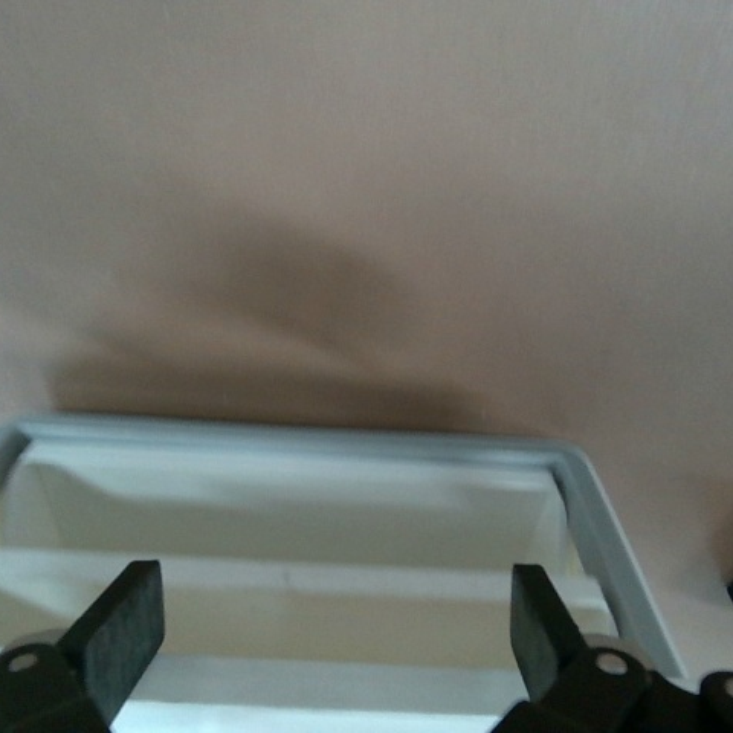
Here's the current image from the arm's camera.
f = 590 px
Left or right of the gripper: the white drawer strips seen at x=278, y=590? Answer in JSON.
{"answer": "left"}
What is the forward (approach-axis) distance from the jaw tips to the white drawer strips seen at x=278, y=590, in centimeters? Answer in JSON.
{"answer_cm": 5.1}
